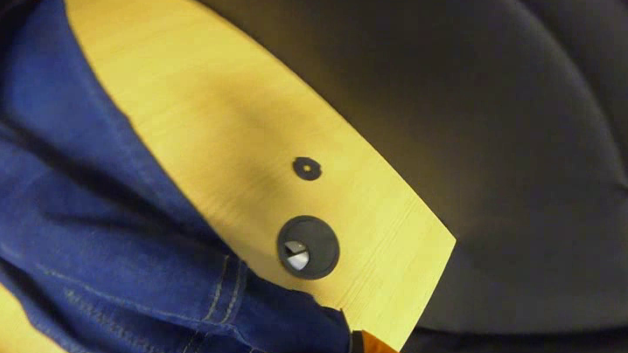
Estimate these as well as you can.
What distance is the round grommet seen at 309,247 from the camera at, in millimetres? ~244 mm.
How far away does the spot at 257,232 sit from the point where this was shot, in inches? ~9.0 in.
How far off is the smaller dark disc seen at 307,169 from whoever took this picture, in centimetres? ~27.7 cm.
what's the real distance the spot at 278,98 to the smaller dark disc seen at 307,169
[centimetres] ~9.8 cm.
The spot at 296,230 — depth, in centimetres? ~24.6 cm.
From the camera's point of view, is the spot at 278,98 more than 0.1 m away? Yes.
